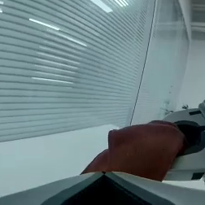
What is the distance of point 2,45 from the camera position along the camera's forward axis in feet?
0.97

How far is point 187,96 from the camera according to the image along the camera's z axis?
7.877ft

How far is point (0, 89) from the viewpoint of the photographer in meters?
0.32

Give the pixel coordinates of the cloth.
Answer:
(143,149)

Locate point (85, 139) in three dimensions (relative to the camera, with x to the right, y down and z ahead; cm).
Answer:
(-7.3, 15.9, 51.2)

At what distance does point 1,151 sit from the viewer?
0.29m

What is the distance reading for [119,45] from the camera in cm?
66.5

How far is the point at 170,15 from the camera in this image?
115.6 cm

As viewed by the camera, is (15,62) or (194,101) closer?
(15,62)

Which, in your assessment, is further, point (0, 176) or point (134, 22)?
point (134, 22)

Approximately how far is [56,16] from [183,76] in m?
2.89

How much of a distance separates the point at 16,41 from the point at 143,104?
3.323 ft

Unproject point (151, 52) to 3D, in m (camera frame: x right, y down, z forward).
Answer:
(0.387, -0.412, 0.929)

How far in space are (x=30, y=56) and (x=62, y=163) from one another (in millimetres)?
358

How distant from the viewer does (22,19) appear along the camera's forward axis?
0.32 meters

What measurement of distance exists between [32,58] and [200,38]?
3676 millimetres

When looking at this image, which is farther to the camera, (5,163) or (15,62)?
(15,62)

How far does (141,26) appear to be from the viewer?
78.4cm
